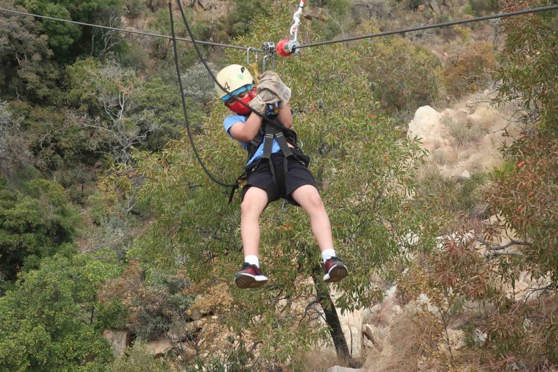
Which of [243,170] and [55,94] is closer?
[243,170]

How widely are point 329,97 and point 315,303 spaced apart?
3.10 meters

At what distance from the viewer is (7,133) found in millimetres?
21359

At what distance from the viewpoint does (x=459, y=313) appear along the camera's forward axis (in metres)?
10.4

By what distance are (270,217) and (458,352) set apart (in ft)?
11.7

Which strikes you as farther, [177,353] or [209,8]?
[209,8]

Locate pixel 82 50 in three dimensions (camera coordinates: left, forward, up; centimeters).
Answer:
(804, 2594, 554)

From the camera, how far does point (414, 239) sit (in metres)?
11.6

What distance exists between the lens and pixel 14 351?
11.9 metres

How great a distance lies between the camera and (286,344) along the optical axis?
7773mm

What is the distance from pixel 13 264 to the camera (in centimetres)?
1745

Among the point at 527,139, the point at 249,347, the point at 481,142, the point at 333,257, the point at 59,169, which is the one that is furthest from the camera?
the point at 59,169

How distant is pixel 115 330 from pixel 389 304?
635 centimetres

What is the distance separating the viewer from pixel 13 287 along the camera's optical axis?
1650cm

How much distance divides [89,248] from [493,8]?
21.5 metres

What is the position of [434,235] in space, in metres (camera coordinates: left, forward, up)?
(-2.10, 8.62, -0.67)

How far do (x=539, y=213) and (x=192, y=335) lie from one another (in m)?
7.04

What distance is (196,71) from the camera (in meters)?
25.7

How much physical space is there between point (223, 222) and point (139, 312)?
5.87 meters

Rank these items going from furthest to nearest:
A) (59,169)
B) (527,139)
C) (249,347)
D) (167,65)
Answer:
(167,65)
(59,169)
(249,347)
(527,139)

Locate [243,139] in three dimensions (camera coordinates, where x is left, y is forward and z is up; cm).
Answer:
(26, 474, 35)

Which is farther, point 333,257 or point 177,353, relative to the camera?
point 177,353

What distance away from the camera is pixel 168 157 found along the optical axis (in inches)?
399
